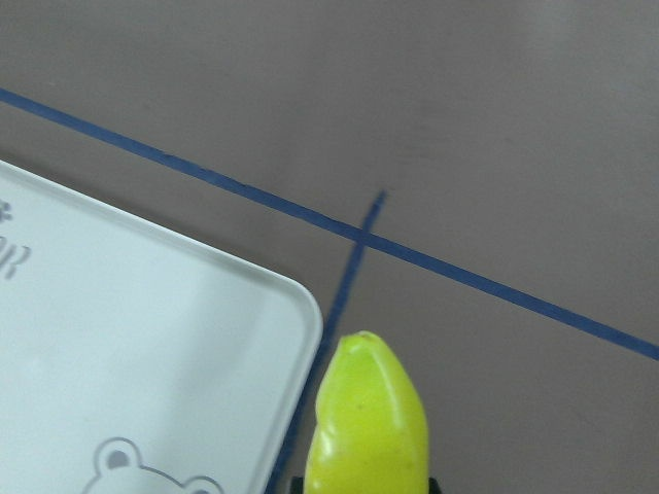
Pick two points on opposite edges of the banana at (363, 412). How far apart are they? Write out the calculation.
Actual size: about 3.5 cm
Endpoints: (316, 412), (423, 412)
Size in the image = 423 - 316 = 107 px
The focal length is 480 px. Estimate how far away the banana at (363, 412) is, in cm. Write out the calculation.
Distance = focal length * actual size / size in the image = 480 * 3.5 / 107 = 15.7 cm
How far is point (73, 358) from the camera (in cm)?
36.3
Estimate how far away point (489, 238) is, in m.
0.360
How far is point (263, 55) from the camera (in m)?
0.386
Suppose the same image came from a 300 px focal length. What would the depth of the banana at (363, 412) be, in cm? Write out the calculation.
Distance = focal length * actual size / size in the image = 300 * 3.5 / 107 = 9.8 cm
